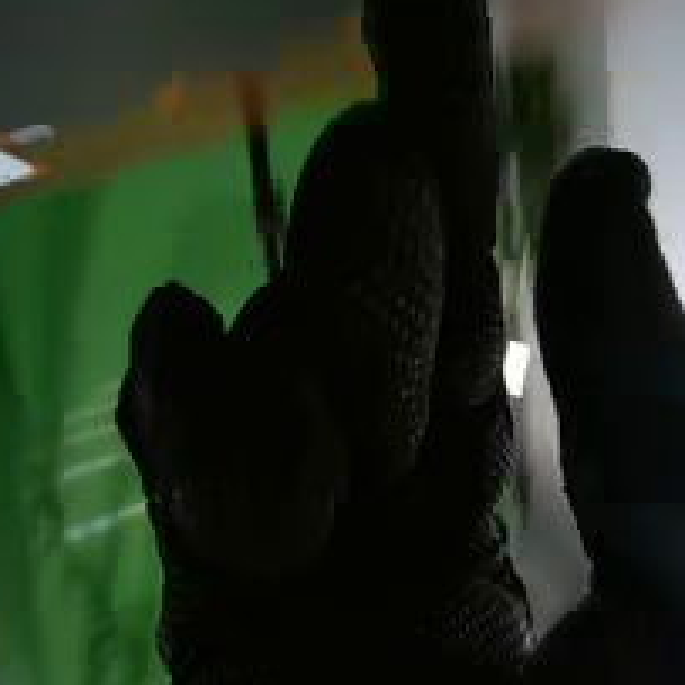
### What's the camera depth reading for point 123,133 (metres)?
0.30

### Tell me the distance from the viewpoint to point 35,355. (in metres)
1.15

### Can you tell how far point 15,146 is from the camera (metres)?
0.26

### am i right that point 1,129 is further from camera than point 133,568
No

